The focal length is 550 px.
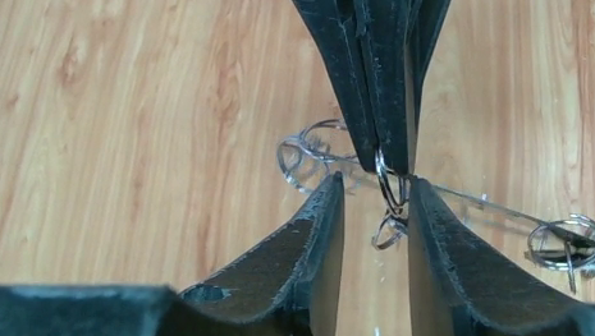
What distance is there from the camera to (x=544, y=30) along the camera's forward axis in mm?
403

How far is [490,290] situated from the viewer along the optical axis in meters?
0.075

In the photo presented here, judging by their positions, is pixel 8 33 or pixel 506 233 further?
pixel 8 33

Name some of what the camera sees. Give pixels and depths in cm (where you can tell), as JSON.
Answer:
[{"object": "small wire ring", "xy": [388, 192]}, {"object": "keys", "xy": [577, 247], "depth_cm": 36.3}]

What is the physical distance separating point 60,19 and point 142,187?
22.6 centimetres

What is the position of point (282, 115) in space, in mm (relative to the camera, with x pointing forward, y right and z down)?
(479, -11, -45)

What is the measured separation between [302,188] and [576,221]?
0.691ft

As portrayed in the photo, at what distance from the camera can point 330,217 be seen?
11.3 centimetres

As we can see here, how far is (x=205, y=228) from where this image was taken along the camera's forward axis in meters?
0.485

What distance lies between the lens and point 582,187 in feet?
1.210

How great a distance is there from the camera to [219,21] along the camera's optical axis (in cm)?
52.9

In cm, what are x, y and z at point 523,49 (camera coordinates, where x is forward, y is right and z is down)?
(40.6, 17.7, -9.3)

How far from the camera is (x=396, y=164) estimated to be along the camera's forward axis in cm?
14.6

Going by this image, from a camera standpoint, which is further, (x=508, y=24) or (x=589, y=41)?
(x=508, y=24)

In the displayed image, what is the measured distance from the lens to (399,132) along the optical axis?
0.456 ft

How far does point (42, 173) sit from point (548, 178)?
0.461 metres

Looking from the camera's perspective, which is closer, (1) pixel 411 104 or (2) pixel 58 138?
(1) pixel 411 104

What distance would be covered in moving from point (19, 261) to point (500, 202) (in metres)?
0.434
